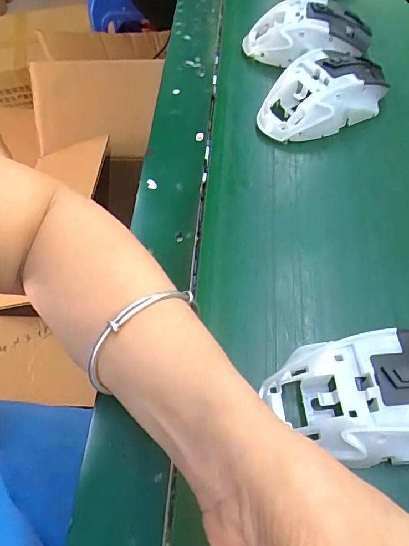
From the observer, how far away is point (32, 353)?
23.18 inches

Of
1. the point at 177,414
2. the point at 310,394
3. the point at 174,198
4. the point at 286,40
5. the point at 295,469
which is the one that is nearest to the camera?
the point at 295,469

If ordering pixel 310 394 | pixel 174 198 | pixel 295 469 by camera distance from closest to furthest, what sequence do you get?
1. pixel 295 469
2. pixel 310 394
3. pixel 174 198

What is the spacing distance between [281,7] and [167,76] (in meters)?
0.122

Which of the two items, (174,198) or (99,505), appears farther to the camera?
(174,198)

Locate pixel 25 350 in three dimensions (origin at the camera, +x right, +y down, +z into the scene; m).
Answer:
(-0.254, 0.110, 0.591)

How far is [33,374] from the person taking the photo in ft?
1.840

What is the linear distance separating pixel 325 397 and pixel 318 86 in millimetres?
238

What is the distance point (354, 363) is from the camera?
21.7cm

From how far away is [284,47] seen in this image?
376 mm

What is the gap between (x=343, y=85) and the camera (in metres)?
0.325

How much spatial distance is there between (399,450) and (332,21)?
0.342 m

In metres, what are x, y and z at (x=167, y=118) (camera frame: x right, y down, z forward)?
(-0.033, -0.137, 0.369)

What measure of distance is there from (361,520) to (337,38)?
0.379 meters

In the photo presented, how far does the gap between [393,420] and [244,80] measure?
1.071ft

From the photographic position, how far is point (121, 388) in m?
0.203

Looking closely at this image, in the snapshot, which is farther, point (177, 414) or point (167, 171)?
point (167, 171)

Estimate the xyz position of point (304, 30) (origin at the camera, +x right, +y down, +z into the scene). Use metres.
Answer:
(0.089, -0.215, 0.371)

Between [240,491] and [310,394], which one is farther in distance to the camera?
[310,394]

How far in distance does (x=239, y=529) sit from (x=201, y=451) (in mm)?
29

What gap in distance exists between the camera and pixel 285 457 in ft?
0.472

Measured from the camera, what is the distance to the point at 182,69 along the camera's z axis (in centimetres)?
40.1

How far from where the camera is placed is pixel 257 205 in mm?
314
